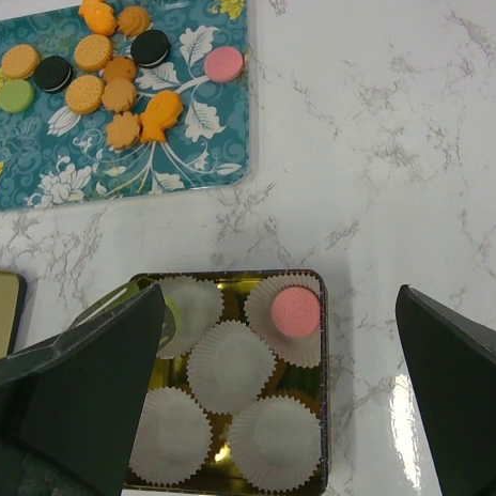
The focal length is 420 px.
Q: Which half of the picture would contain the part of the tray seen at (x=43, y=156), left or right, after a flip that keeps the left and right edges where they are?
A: left
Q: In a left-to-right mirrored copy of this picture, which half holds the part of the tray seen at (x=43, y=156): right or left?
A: right
